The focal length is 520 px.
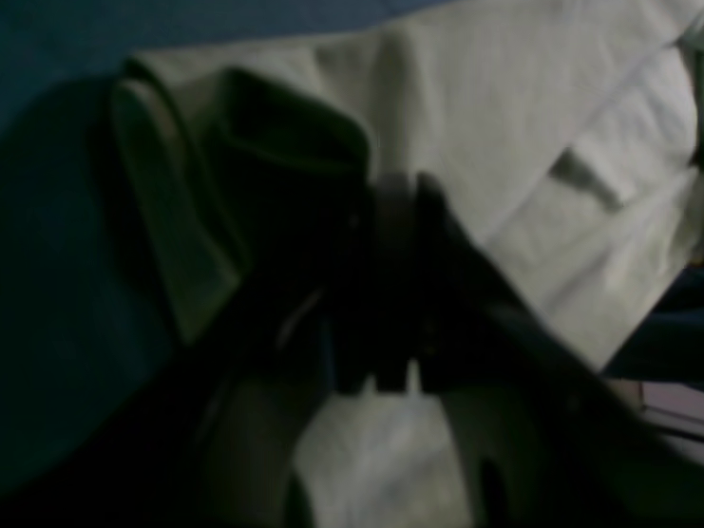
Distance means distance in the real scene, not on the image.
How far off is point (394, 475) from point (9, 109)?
15.3 cm

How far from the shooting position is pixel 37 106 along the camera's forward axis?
0.346 ft

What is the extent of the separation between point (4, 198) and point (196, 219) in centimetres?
3.6

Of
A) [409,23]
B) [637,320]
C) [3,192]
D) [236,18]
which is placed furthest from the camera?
[637,320]

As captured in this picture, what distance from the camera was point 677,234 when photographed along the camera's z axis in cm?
38.5

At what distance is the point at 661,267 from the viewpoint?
14.40 inches

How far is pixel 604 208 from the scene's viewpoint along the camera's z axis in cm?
28.7

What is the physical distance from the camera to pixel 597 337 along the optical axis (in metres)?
0.293

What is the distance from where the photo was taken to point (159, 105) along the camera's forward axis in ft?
0.386

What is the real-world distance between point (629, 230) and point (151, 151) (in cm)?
29.6

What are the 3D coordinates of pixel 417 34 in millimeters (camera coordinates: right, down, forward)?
(23, -79, 174)

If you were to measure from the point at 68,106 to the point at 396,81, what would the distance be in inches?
3.77

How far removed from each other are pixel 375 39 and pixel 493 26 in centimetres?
7.2

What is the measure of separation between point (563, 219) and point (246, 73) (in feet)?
0.626

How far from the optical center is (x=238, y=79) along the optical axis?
12.6cm

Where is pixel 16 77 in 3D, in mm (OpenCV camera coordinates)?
(-64, -36, 103)

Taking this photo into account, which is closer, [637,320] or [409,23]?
[409,23]

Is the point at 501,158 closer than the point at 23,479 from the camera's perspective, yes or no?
No

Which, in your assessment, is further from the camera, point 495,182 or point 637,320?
point 637,320

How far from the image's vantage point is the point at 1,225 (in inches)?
4.06

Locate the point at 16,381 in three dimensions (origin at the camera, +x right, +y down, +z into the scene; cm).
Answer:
(-6.6, 2.3, 10.7)

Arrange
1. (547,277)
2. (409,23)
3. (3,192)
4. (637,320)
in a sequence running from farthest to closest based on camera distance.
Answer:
1. (637,320)
2. (547,277)
3. (409,23)
4. (3,192)

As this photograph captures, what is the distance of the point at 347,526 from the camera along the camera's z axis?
0.167 metres
